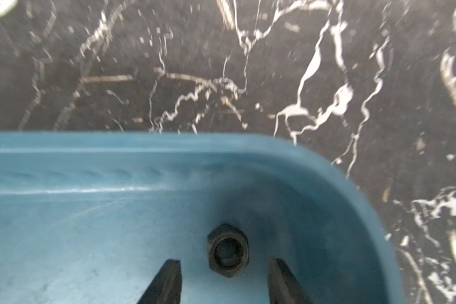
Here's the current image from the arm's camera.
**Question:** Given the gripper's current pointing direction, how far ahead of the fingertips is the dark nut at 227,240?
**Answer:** 2.5 cm

